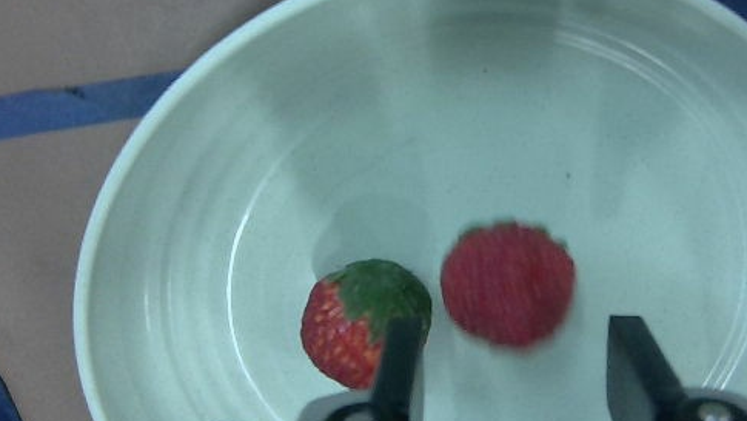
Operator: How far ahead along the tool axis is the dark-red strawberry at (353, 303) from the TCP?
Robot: The dark-red strawberry at (353, 303) is 0.4 inches ahead.
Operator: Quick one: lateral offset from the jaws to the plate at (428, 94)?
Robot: Roughly 0.8 inches to the left for the plate at (428, 94).
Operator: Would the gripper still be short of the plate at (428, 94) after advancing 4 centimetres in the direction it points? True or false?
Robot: false
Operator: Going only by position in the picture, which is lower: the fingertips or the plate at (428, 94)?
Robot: The fingertips are lower in the picture.
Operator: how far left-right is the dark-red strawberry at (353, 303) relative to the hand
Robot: It's 1.5 inches to the left.
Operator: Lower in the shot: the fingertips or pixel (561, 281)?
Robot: In the shot, the fingertips appear lower than pixel (561, 281).
